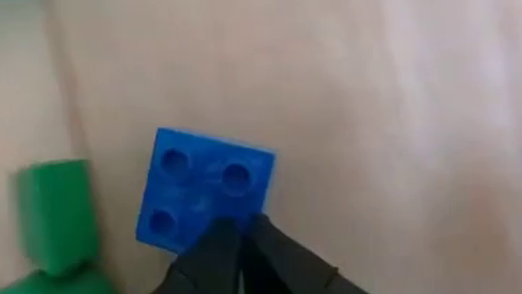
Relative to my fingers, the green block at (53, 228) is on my left.
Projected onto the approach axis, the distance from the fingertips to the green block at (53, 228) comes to 6 millimetres.
